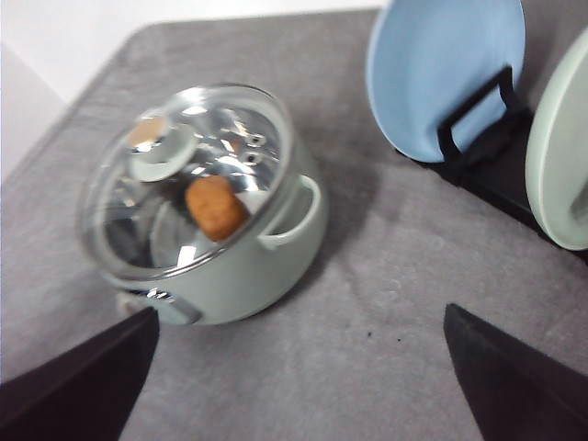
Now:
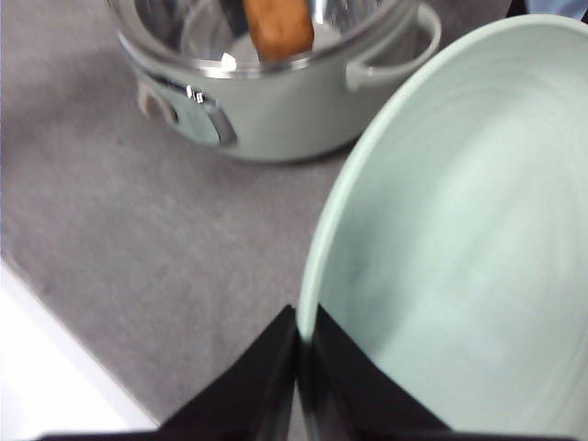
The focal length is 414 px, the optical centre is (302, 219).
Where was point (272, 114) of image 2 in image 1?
[218, 288]
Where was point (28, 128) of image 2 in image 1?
[50, 349]
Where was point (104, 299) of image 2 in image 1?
out of view
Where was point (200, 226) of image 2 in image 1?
[196, 395]
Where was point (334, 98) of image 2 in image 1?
[262, 260]
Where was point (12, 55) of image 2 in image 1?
[32, 291]
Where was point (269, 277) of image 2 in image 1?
[262, 426]
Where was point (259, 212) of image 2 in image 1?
[242, 366]
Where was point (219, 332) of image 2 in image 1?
out of view
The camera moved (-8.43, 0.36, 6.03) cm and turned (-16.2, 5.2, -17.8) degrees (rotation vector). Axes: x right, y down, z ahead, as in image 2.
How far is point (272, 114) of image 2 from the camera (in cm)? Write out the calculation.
Match in image 1: (218, 288)
Lens distortion: small
With the camera's turn undone = (218, 288) rotated by (16.2, -5.2, 17.8) degrees = (179, 136)
Parallax in x = 179 - 272 = -93 px
Pixels from centre = 179 - 302 = -123 px
Depth = (focal length * move right - pixels from centre * move ahead) / parallax = (414 * (-8.43) - (-123) * 6.03) / (-93) = (-3490.02 - (-741.69)) / (-93) = -2748.33 / (-93) = 29.6 cm
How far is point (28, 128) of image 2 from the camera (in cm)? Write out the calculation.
Match in image 1: (50, 349)
Lens distortion: small
With the camera's turn undone = (50, 349) rotated by (16.2, -5.2, 17.8) degrees = (-9, 143)
Parallax in x = -9 - 28 = -37 px
Pixels from centre = -9 - 302 = -311 px
Depth = (focal length * move right - pixels from centre * move ahead) / parallax = (414 * (-8.43) - (-311) * 6.03) / (-37) = (-3490.02 - (-1875.33)) / (-37) = -1614.69 / (-37) = 43.6 cm
